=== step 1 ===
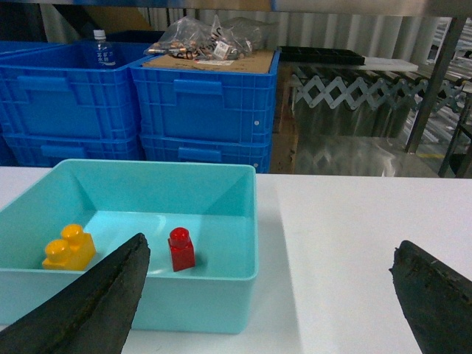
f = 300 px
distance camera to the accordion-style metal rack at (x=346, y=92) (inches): 60.1
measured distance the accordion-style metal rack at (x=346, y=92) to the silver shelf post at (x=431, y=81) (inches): 15.1
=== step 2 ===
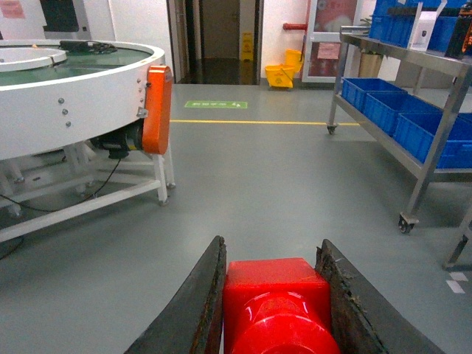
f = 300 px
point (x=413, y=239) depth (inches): 64.3
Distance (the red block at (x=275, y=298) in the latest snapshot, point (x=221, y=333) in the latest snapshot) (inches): 0.8
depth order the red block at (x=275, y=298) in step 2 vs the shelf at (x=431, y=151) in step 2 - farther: shelf
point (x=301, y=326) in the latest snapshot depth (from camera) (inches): 2.8
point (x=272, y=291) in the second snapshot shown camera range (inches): 3.3
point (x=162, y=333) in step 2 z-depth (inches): 2.5
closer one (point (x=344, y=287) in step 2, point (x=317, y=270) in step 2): point (x=344, y=287) in step 2
